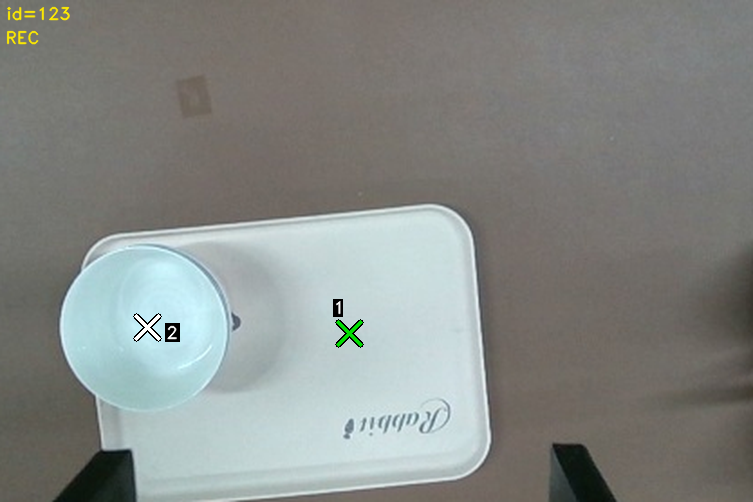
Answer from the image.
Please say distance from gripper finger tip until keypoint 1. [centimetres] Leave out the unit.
39.6

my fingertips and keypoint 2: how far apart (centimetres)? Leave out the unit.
41.7

